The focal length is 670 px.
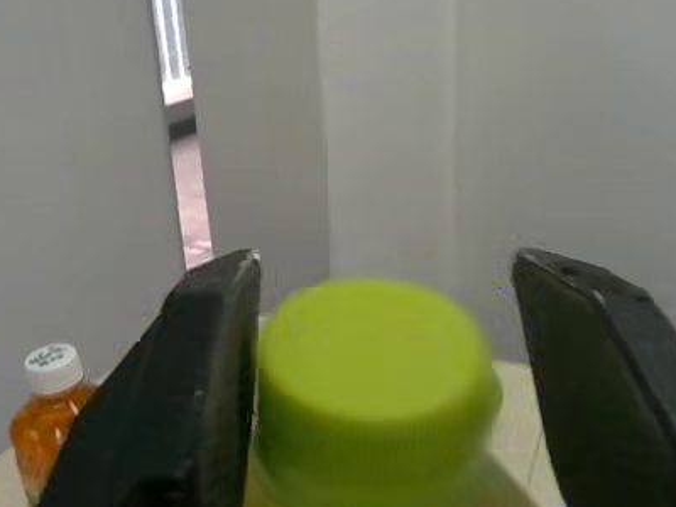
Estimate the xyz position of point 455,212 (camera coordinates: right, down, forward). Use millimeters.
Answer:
(177, -63, 997)

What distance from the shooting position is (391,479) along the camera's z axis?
0.086 meters

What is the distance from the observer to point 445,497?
9.1 centimetres

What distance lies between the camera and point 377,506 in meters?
0.087

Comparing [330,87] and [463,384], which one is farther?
[330,87]

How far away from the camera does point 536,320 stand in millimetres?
86

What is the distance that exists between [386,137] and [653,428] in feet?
2.589

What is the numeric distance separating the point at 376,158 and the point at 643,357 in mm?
765

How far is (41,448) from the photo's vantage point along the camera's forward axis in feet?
1.142

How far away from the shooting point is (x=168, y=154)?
863 mm

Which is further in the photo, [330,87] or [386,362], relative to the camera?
[330,87]

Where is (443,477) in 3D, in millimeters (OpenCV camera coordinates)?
(14, 29, 88)

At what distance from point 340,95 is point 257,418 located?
68.6 cm

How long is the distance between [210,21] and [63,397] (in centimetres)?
54.1

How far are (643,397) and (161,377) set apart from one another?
0.047 metres

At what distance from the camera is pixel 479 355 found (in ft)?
0.269

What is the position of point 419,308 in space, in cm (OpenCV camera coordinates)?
(1.1, 0.7, 8.9)

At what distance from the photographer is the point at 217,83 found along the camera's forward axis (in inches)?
31.31

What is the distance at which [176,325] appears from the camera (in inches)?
2.84
